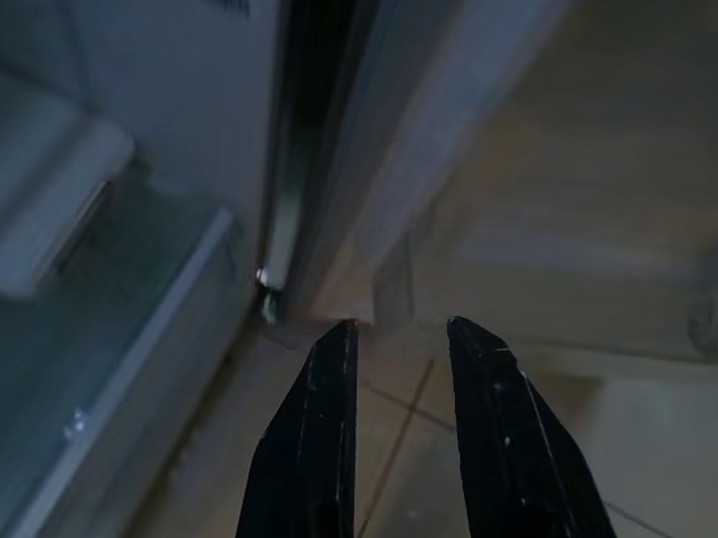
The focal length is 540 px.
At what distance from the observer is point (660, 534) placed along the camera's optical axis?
27.54 inches

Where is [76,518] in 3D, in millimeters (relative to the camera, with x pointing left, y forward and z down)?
(209, 391, 184)

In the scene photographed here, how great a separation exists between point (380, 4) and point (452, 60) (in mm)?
38

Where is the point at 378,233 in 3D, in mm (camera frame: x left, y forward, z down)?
(-13, 359, -24)

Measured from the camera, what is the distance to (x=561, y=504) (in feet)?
0.215

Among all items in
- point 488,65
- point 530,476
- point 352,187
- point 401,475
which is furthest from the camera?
point 401,475

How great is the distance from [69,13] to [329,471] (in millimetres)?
333

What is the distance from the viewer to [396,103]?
0.850ft

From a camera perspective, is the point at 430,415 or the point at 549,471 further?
the point at 430,415

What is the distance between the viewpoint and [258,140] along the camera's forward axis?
340 mm

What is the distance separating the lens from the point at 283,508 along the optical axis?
67 millimetres

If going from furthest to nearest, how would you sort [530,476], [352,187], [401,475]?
[401,475], [352,187], [530,476]

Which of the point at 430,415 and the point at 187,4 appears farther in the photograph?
the point at 430,415

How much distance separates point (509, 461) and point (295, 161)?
0.302 m

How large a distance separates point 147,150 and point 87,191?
56mm

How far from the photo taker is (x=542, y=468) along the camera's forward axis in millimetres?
70

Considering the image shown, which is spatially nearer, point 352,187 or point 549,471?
point 549,471

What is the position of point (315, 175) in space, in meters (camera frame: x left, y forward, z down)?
(0.029, 0.356, -0.062)

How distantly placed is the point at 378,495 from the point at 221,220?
1.427ft

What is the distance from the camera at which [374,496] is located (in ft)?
2.171

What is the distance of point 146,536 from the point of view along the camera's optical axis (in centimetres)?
56.8

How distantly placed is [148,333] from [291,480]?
1.105 ft

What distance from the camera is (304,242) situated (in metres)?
0.450
